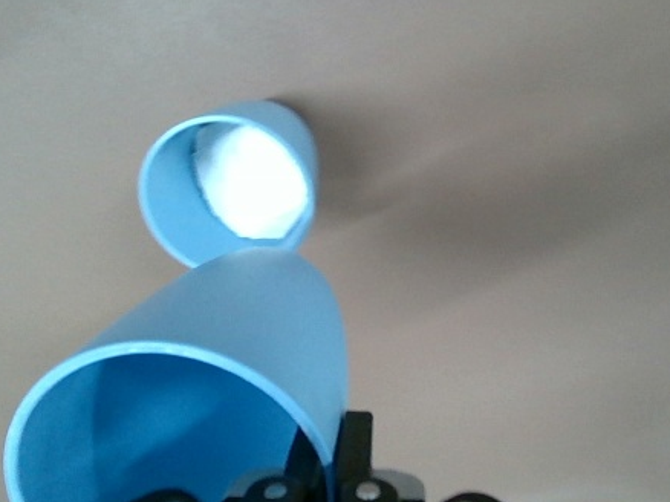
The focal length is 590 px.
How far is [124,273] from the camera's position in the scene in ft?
1.35

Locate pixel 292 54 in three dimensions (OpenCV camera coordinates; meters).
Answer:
(-0.024, -0.115, 0.344)

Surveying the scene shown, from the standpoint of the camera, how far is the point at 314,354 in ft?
0.51

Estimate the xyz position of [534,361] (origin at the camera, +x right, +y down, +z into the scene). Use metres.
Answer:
(0.143, 0.079, 0.416)

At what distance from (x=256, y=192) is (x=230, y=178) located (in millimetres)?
17

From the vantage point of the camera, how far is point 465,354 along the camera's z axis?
1.370ft

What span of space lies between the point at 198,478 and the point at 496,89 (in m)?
0.26

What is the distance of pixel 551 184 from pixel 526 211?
0.02 meters

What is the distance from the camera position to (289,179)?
0.35 metres

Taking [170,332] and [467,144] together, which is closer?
[170,332]

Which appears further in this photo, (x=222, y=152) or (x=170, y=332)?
(x=222, y=152)

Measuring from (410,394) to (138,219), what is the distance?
225 mm

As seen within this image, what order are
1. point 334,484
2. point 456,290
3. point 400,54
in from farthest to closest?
point 456,290, point 400,54, point 334,484

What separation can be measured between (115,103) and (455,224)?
223mm

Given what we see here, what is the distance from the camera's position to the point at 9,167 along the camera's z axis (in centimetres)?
38.6

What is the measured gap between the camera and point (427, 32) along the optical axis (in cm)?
33.3

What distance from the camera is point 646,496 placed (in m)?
0.46

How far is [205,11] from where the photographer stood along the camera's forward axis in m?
0.34

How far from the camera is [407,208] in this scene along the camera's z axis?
377 millimetres

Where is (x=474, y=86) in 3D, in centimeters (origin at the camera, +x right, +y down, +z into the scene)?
(8.3, -9.8, 34.3)

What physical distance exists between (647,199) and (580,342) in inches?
4.33

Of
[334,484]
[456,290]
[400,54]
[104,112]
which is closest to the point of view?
[334,484]

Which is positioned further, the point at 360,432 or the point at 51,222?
the point at 51,222
